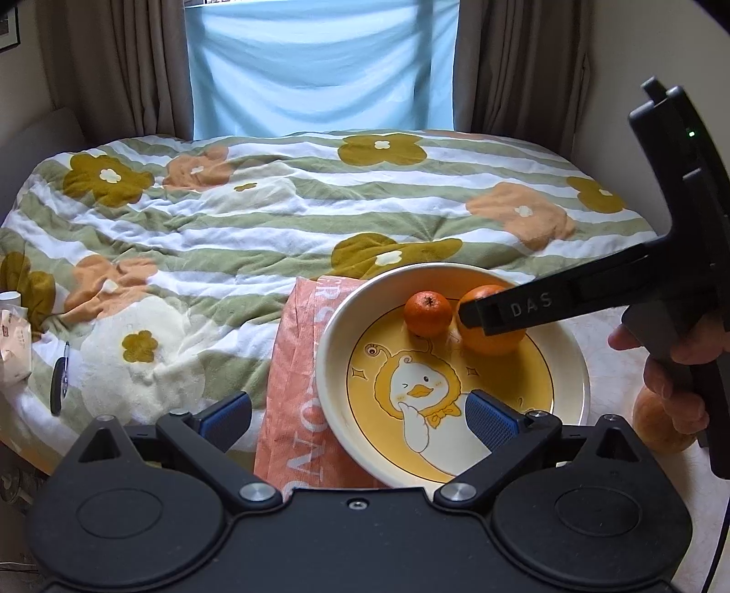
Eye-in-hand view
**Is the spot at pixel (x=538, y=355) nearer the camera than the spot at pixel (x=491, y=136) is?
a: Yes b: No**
a: Yes

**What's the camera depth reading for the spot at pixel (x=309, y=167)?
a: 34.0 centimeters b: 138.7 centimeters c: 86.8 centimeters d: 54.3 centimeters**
c: 86.8 centimeters

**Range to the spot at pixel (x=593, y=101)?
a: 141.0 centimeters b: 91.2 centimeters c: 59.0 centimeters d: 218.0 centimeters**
b: 91.2 centimeters

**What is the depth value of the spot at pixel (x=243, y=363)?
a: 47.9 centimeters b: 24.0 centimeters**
a: 47.9 centimeters

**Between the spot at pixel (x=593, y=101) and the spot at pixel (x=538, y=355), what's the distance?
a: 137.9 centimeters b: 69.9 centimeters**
a: 137.9 centimeters

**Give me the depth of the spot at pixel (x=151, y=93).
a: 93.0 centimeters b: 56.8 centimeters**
a: 93.0 centimeters

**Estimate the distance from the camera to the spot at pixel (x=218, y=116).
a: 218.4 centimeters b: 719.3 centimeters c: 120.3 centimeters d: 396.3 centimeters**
c: 120.3 centimeters

